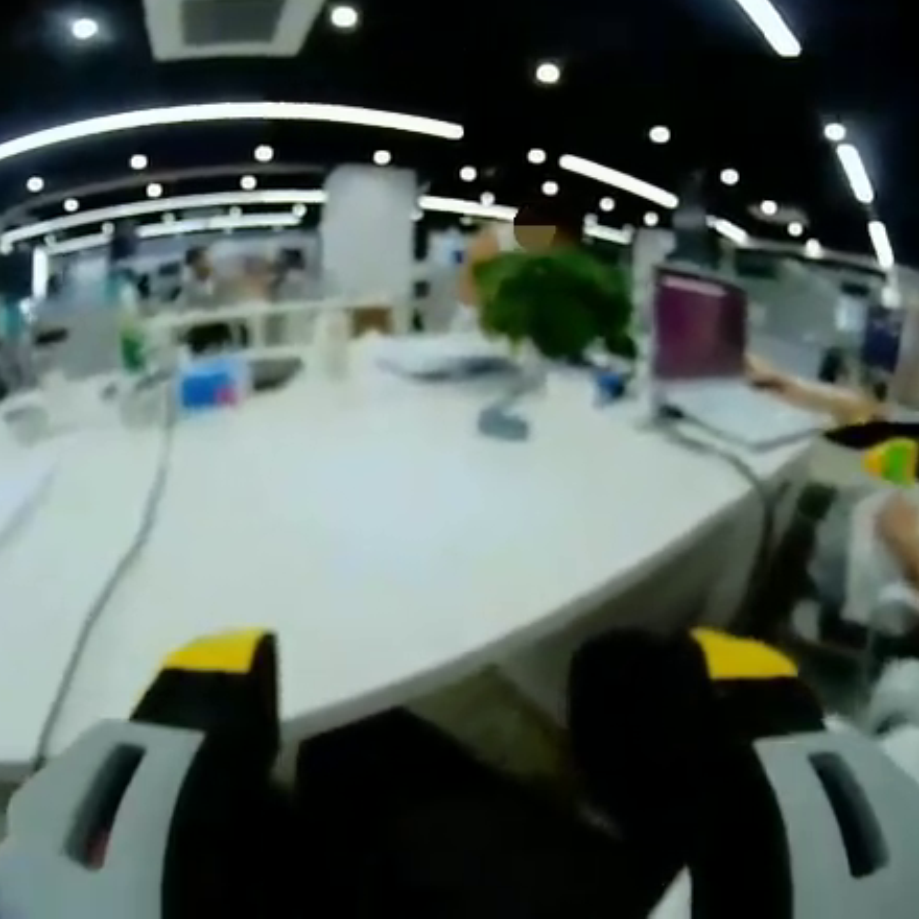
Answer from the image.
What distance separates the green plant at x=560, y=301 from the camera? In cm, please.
around 74 cm
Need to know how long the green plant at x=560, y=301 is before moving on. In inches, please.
around 11 in
